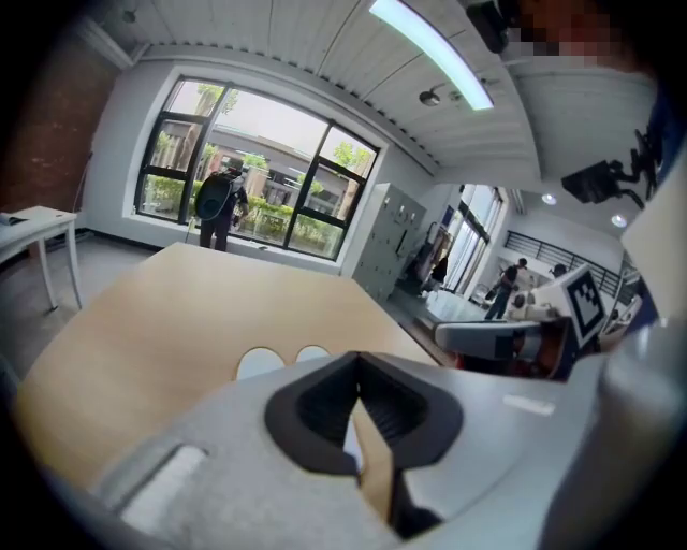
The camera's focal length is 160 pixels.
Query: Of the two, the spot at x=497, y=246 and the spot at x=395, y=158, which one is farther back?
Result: the spot at x=497, y=246
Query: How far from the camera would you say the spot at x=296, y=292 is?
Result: 0.60 metres
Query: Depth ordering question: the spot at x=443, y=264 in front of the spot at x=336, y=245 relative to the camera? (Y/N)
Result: N
